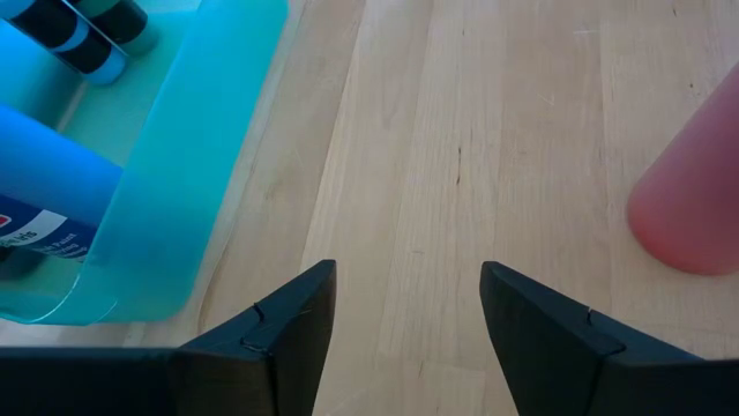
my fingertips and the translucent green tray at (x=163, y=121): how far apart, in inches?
5.3in

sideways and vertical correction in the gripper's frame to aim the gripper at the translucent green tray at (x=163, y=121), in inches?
left by 4.1in, then up by 1.4in

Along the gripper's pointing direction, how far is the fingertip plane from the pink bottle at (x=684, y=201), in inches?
0.8in

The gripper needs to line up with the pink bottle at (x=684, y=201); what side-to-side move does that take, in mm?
right by 94mm

